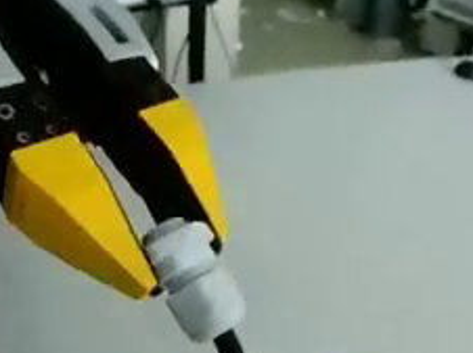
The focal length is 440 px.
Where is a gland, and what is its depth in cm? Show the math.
Pixel: (189, 270)
Edges: (165, 224), (221, 332)
Span in the image = √((221 − 165)² + (332 − 224)²) = 122 px
Actual span ≈ 3.1 cm
Depth = focal length × actual span / span in the image = 440 × 3.1 / 122 = 11.2 cm
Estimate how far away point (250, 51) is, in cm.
291.9
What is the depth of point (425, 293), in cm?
36.0
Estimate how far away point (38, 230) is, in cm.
10.8
